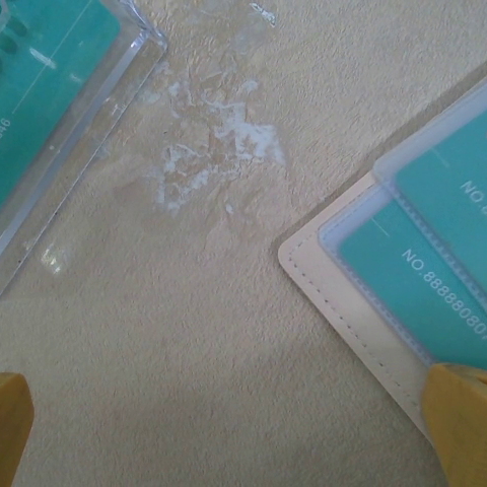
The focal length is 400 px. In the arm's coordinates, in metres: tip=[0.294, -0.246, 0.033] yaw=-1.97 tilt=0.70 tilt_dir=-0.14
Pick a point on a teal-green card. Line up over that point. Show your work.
Teal-green card: pixel (384, 253)
Going straight down, the gripper lands at: (235, 377)
Error right in the image ≈ 0.041 m
Error up in the image ≈ 0.032 m
Image right, in the arm's axes = (cos(yaw), sin(yaw)) = (cos(-1.97), sin(-1.97)) = (-0.389, -0.921)
Image up, in the arm's axes = (-sin(yaw), cos(yaw)) = (0.921, -0.389)
Move = error right × image right + error up × image up = 0.041 × (-0.389, -0.921) + 0.032 × (0.921, -0.389) = (0.014, -0.050) m
New position = tip + move = (0.294, -0.246) + (0.014, -0.050) = (0.308, -0.296) m
Length of the move = √(0.014² + (-0.050)²) = 0.052 m
Lined up before moving (within 0.02 m)? 0.052 ≥ 0.02, so no
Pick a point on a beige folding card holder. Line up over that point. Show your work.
Beige folding card holder: pixel (400, 370)
Going straight down, the gripper lands at: (235, 377)
Error right in the image ≈ 0.043 m
Error up in the image ≈ 0.003 m
Image right, in the arm's axes = (cos(yaw), sin(yaw)) = (cos(-1.97), sin(-1.97)) = (-0.389, -0.921)
Image up, in the arm's axes = (-sin(yaw), cos(yaw)) = (0.921, -0.389)
Move = error right × image right + error up × image up = 0.043 × (-0.389, -0.921) + 0.003 × (0.921, -0.389) = (-0.014, -0.041) m
New position = tip + move = (0.294, -0.246) + (-0.014, -0.041) = (0.280, -0.287) m
Length of the move = √((-0.014)² + (-0.041)²) = 0.043 m
Lined up before moving (within 0.02 m)? 0.043 ≥ 0.02, so no
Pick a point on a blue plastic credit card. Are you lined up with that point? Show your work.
Blue plastic credit card: pixel (477, 187)
Going straight down, the gripper lands at: (235, 377)
Error right in the image ≈ 0.063 m
Error up in the image ≈ 0.047 m
Image right, in the arm's axes = (cos(yaw), sin(yaw)) = (cos(-1.97), sin(-1.97)) = (-0.389, -0.921)
Image up, in the arm's axes = (-sin(yaw), cos(yaw)) = (0.921, -0.389)
Move = error right × image right + error up × image up = 0.063 × (-0.389, -0.921) + 0.047 × (0.921, -0.389) = (0.019, -0.076) m
New position = tip + move = (0.294, -0.246) + (0.019, -0.076) = (0.313, -0.322) m
Length of the move = √(0.019² + (-0.076)²) = 0.078 m
Lined up (within 0.02 m)? 0.078 ≥ 0.02, so no
